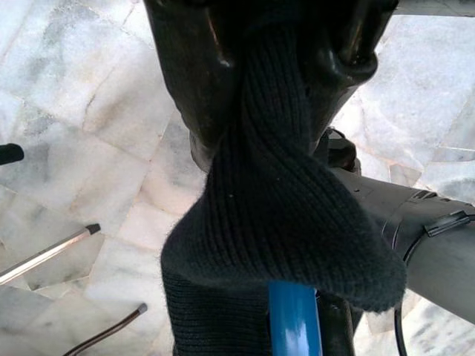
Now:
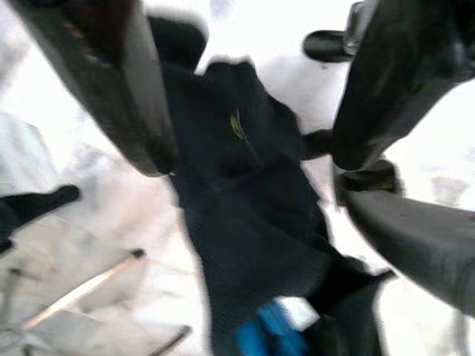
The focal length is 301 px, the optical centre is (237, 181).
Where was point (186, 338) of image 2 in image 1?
[141, 314]
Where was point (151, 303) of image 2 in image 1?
[106, 280]
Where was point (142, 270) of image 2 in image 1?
[97, 245]
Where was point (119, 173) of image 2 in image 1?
[74, 143]
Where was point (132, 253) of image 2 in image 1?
[87, 227]
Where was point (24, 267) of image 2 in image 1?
out of view
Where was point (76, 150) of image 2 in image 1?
[27, 115]
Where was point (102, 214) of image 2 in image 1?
[54, 186]
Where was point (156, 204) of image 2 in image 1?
[115, 177]
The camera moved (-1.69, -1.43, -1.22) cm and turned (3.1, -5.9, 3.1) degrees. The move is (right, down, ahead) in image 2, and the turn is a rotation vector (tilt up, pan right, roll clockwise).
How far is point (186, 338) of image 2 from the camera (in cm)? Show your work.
Match in image 1: (141, 314)
Lens distortion: small
Corrected for the turn = (141, 314) rotated by (-3.1, 5.9, -3.1) degrees = (180, 334)
Parallax in x = 180 - 186 = -6 px, too small to triangulate
Depth by eye ≈ 101.6 cm
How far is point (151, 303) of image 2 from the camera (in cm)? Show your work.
Match in image 1: (106, 280)
Lens distortion: small
Corrected for the turn = (106, 280) rotated by (-3.1, 5.9, -3.1) degrees = (145, 300)
Parallax in x = 145 - 151 = -6 px, too small to triangulate
Depth by eye ≈ 97.5 cm
